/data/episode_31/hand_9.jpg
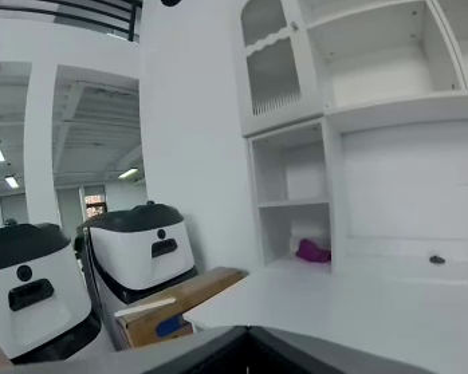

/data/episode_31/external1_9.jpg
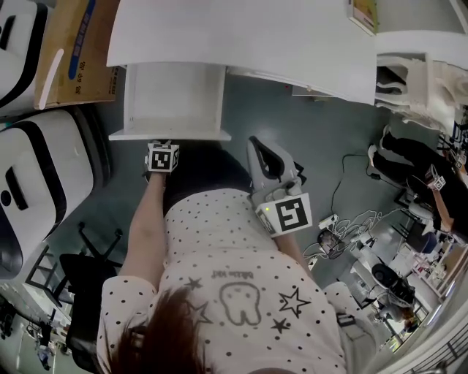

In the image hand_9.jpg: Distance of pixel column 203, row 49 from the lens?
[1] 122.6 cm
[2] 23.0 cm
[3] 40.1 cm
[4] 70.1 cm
[1] 122.6 cm

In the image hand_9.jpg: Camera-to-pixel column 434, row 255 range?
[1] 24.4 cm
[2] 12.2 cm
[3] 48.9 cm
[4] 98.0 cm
[3] 48.9 cm

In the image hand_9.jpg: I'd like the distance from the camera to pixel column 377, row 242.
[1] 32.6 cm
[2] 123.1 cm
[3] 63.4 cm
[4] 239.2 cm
[3] 63.4 cm

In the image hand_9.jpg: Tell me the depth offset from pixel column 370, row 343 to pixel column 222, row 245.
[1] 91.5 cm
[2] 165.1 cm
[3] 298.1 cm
[1] 91.5 cm

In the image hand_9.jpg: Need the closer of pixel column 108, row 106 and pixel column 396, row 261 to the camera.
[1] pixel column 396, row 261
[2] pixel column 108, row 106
[1] pixel column 396, row 261

